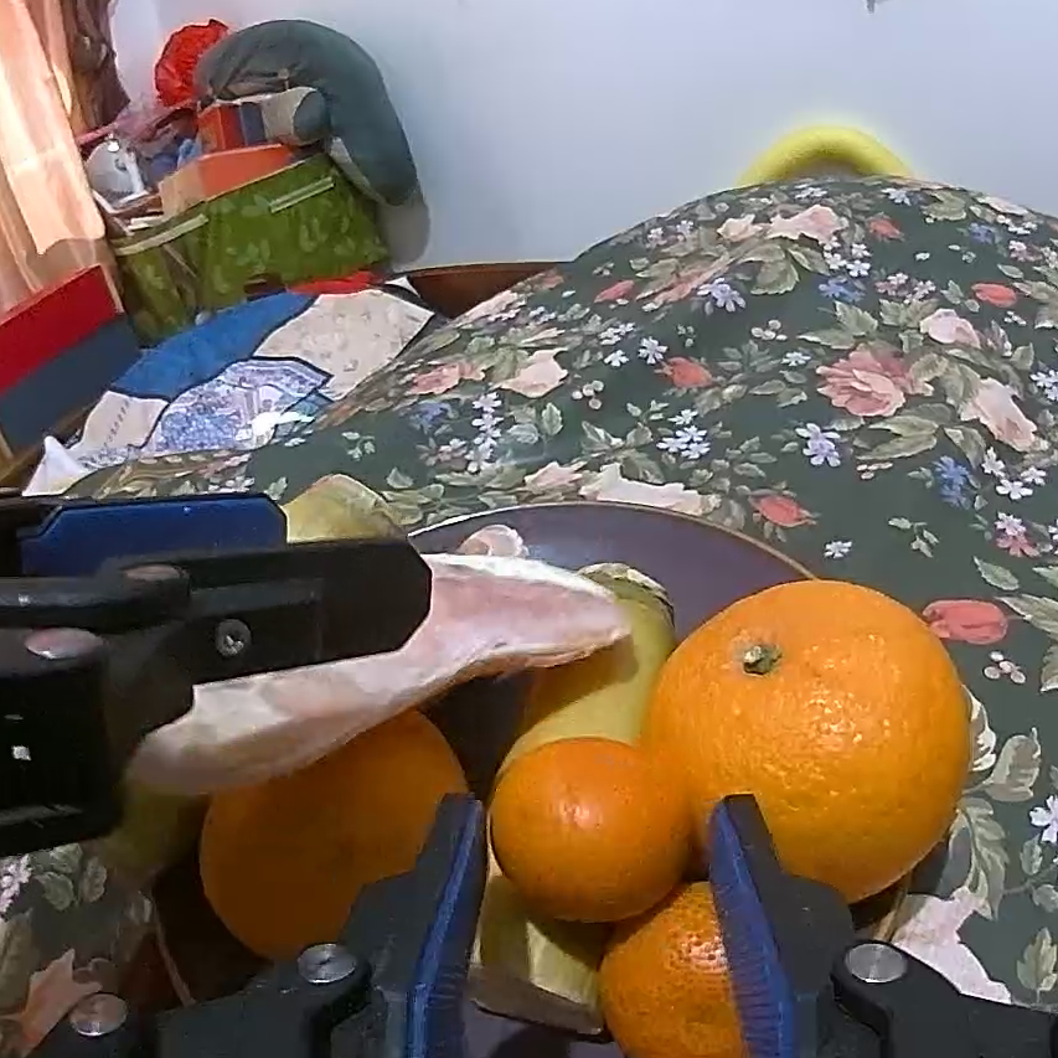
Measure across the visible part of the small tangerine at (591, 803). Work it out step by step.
True size ≈ 3.1 cm
Edge pixels: (591, 737), (591, 923)
Size in pixels = 923 - 737 = 186 px
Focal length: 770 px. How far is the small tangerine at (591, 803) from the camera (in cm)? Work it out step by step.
Depth = focal length * true size / size in pixels = 770 * 3.1 / 186 = 12.8 cm
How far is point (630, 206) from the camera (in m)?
1.313
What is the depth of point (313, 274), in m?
1.386
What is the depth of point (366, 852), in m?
0.137
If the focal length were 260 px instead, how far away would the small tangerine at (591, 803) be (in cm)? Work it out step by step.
Depth = focal length * true size / size in pixels = 260 * 3.1 / 186 = 4.3 cm
